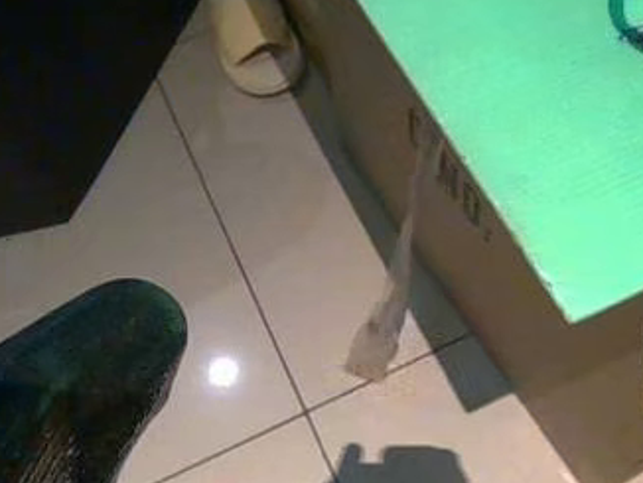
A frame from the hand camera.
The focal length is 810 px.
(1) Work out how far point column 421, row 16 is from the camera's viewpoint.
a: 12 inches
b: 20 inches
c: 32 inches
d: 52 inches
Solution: a: 12 inches
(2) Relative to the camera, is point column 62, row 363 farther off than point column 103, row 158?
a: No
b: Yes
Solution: a: No
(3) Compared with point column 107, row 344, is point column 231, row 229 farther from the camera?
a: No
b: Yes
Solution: b: Yes
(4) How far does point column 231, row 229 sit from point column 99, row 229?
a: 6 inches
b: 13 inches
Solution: a: 6 inches
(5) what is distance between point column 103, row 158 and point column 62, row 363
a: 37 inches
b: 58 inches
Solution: a: 37 inches
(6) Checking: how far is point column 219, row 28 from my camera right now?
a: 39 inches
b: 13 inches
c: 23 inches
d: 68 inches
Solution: a: 39 inches
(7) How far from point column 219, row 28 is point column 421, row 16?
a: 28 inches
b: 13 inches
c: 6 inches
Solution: a: 28 inches
